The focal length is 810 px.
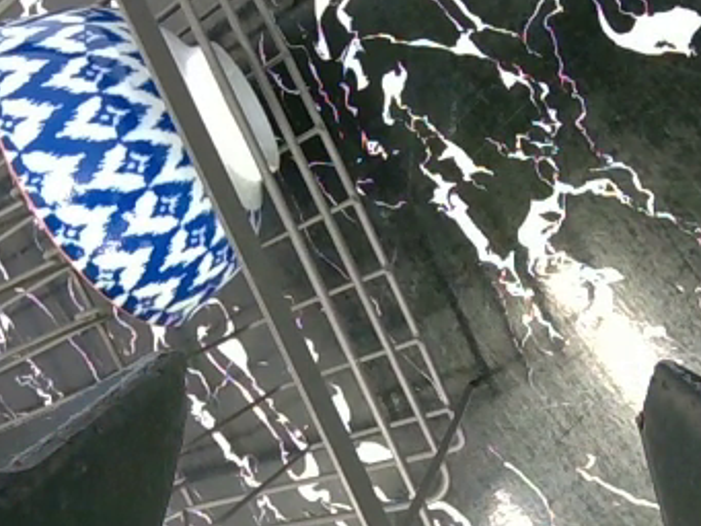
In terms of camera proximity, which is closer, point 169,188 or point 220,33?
point 169,188

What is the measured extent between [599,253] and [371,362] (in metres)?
0.12

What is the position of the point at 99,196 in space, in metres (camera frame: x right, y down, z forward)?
(-0.072, -0.019, 0.239)

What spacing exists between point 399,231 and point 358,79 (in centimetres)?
6.3

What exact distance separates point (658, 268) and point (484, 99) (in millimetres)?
88

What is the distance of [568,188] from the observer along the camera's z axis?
0.29m

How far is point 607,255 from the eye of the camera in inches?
11.36

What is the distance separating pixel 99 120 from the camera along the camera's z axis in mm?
240

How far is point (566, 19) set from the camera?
0.27 metres

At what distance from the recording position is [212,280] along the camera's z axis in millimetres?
274

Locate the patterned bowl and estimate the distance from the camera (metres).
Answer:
[122, 190], 0.241 metres

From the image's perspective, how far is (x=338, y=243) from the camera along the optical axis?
293mm

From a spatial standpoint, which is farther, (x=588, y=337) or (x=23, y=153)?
(x=588, y=337)

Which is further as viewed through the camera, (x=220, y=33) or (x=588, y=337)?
(x=220, y=33)

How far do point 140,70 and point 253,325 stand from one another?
16.2 cm

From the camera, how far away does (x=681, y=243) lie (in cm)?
27.3

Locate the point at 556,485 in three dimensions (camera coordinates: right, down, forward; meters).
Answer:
(0.085, 0.093, 0.328)

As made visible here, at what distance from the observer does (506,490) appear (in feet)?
1.12
